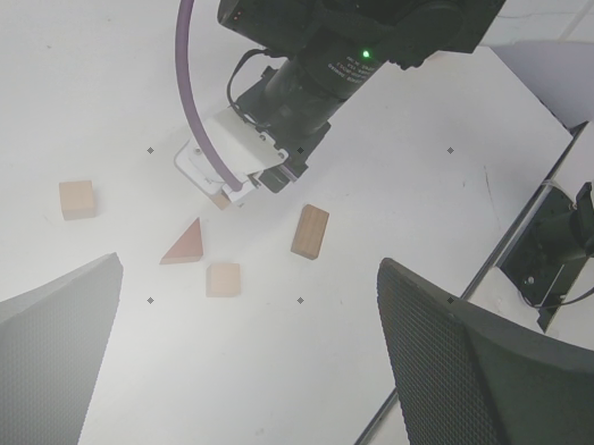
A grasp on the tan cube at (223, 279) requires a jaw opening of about 34 millimetres.
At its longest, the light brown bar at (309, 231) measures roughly 61 millimetres.
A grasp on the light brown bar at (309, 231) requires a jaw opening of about 33 millimetres.
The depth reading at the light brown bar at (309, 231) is 516 millimetres.
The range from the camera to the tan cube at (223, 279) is 448 millimetres.
